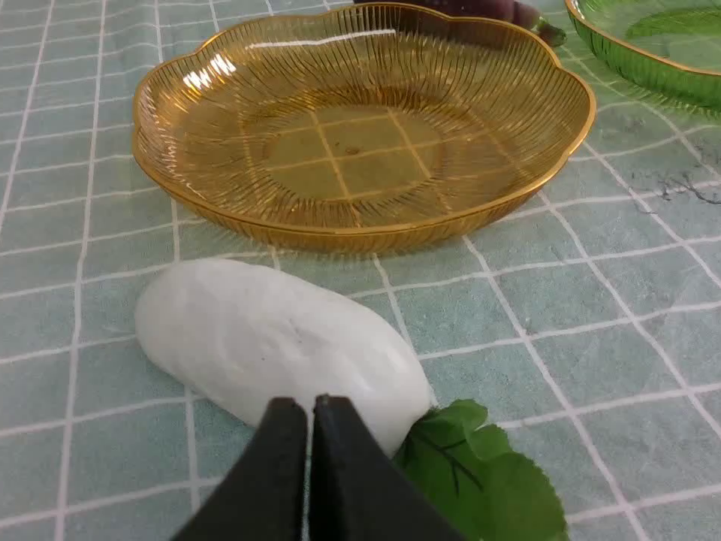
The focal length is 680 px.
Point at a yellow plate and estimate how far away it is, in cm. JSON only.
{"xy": [356, 128], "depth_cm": 41.8}
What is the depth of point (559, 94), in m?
0.365
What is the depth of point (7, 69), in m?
0.527
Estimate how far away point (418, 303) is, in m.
0.305
